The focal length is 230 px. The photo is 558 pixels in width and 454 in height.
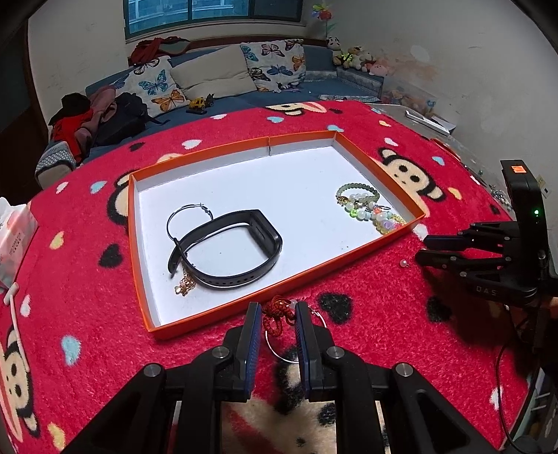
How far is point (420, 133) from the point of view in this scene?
0.490 metres

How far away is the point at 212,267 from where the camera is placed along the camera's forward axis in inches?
7.57

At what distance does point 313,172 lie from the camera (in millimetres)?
294

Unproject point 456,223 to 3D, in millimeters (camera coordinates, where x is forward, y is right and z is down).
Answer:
(266, 266, -13)

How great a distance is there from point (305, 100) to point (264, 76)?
17.30 inches

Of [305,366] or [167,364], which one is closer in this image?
[305,366]

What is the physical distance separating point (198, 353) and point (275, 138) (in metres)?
0.267

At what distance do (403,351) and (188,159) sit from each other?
0.305m

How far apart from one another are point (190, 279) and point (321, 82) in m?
2.239

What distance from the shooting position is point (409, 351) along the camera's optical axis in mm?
153

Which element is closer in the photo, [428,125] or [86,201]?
[86,201]

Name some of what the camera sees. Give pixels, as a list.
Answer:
- red knotted-cord hoop earring (277, 316)

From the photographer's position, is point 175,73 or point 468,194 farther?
point 175,73

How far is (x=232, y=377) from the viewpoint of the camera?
0.062m

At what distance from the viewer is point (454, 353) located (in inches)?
5.78

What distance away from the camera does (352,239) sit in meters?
0.229

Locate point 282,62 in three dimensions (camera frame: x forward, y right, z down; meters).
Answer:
(1.536, 0.030, -1.380)

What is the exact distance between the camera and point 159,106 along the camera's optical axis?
3.858 feet
